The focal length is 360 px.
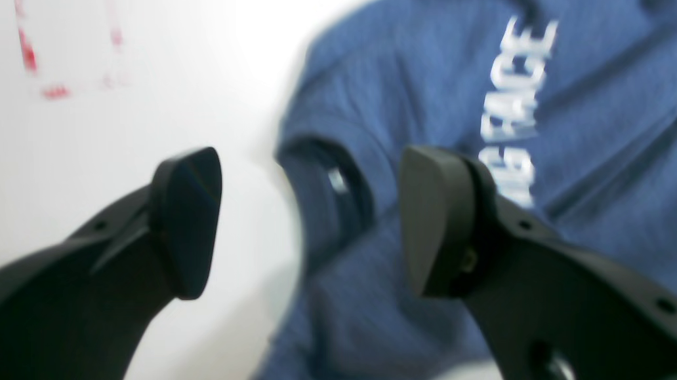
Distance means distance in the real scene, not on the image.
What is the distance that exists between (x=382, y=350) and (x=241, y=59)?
0.816 ft

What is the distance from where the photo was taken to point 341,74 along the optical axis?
265mm

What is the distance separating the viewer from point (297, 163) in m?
0.267

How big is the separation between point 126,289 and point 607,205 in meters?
0.305

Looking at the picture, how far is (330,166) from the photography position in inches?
10.43

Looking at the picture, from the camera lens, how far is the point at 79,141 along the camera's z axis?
286 millimetres

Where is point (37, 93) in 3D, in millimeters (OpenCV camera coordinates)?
(-261, -84, 293)

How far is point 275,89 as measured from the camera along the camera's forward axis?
289 millimetres

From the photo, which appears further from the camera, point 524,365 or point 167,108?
point 167,108

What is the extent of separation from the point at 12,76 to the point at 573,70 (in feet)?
1.516

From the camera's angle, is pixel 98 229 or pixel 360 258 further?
pixel 360 258

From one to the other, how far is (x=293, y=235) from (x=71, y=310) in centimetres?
21.1

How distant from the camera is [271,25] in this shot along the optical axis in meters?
0.298

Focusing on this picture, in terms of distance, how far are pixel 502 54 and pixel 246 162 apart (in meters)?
0.215

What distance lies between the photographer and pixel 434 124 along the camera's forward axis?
0.272 m

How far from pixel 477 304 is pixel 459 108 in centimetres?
21.6

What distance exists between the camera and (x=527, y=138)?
0.266 meters

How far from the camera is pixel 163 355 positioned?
25.7 centimetres

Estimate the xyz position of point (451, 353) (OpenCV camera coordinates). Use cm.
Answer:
(7.4, 10.8, 23.7)

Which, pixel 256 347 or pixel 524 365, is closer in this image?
pixel 524 365

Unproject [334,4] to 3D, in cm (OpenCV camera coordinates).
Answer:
(-0.4, -15.5, 29.9)
